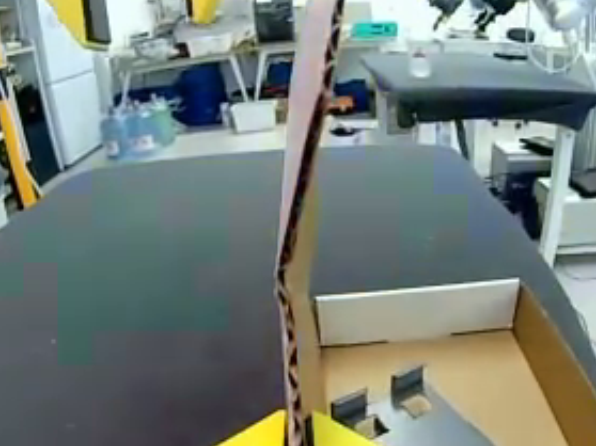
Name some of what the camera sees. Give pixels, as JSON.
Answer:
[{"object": "upright lid", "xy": [308, 135]}]

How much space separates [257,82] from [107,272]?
4.190 meters

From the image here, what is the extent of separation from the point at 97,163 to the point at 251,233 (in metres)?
3.760

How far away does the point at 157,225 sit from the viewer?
50.4 cm

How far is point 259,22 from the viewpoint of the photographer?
4.094 m

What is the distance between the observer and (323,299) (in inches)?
10.14

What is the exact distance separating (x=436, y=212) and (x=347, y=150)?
9.90 inches

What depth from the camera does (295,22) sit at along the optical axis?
4272 millimetres

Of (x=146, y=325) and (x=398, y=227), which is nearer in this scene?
(x=146, y=325)

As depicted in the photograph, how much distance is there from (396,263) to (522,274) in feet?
0.358

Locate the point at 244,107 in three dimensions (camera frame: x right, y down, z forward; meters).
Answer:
(-0.492, -1.072, 4.073)

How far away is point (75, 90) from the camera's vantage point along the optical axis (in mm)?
3808

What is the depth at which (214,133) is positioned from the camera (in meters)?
4.218

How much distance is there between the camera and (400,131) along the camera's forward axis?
4.398 feet

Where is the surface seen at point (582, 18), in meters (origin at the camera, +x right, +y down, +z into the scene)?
(0.900, -0.673, 1.128)

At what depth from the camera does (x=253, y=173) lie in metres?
0.629

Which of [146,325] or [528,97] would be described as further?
[528,97]

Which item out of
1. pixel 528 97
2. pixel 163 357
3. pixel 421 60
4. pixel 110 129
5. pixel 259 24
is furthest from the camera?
pixel 259 24
